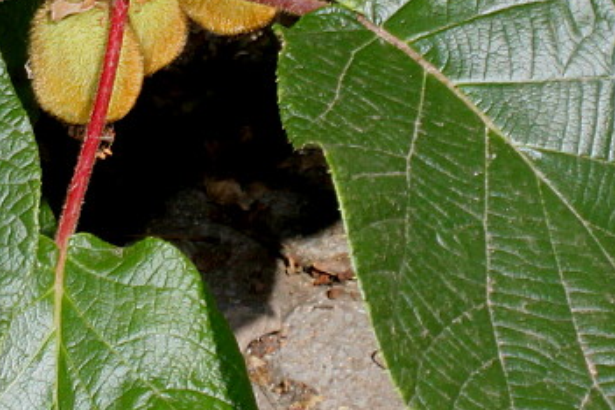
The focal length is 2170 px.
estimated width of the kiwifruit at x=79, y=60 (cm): 3
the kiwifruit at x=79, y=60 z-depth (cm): 52
